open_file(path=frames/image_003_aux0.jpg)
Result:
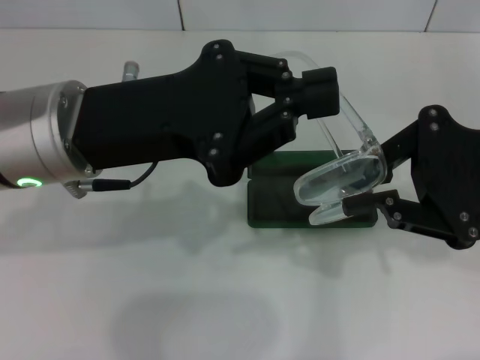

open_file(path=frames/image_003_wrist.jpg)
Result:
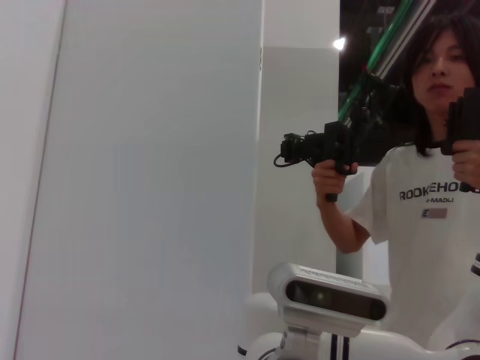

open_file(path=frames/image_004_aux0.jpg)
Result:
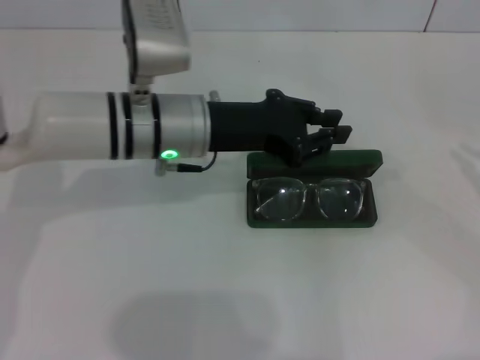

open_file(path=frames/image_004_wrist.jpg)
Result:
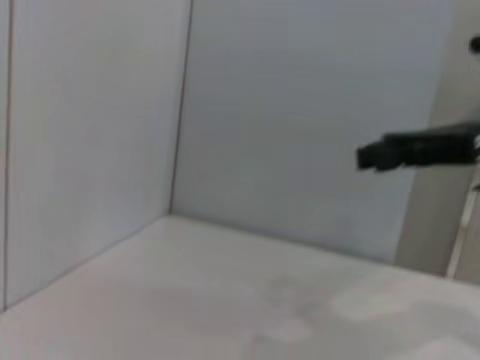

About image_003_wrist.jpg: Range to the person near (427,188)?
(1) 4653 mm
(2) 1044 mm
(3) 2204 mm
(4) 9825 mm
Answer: (2)
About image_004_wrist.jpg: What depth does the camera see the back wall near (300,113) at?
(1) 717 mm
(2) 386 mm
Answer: (1)
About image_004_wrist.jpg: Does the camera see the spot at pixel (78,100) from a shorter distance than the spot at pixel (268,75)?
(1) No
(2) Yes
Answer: (2)
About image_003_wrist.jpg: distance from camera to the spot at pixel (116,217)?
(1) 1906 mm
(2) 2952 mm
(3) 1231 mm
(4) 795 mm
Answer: (4)
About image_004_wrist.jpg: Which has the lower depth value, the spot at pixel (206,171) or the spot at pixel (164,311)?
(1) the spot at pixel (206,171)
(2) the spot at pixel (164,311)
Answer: (2)
